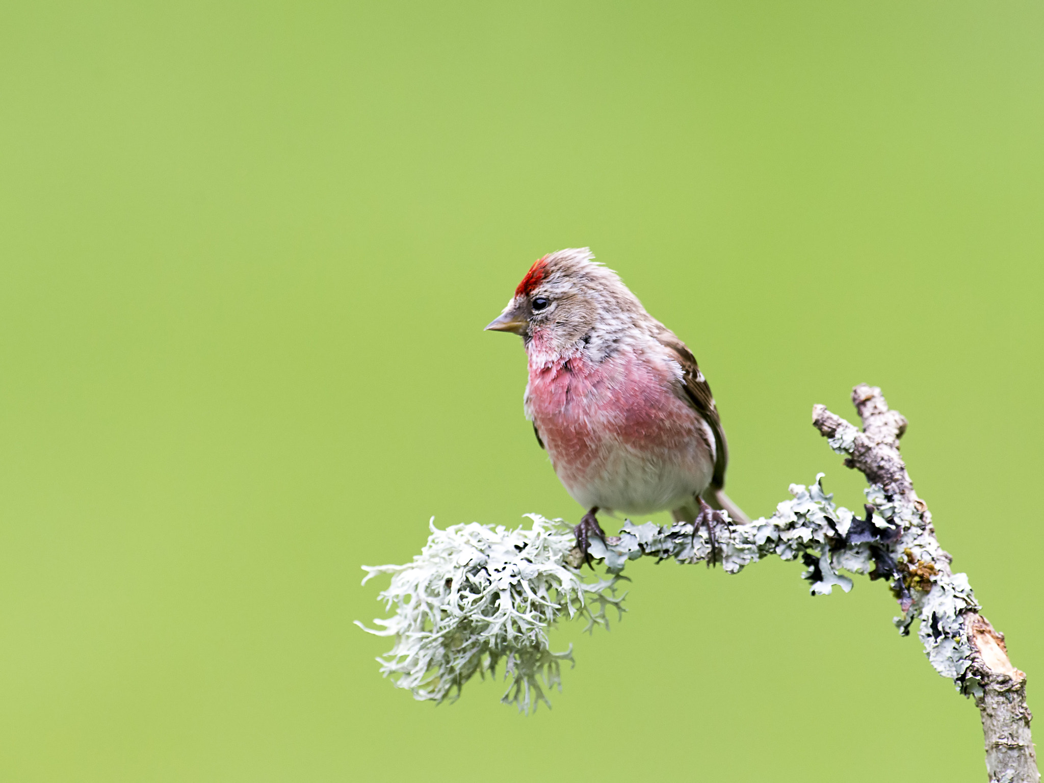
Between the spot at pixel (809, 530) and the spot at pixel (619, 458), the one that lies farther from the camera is the spot at pixel (619, 458).
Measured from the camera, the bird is 37.2 centimeters away.
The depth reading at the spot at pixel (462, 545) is 33.2 centimeters.
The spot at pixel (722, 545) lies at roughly 31.3 centimeters from the camera.
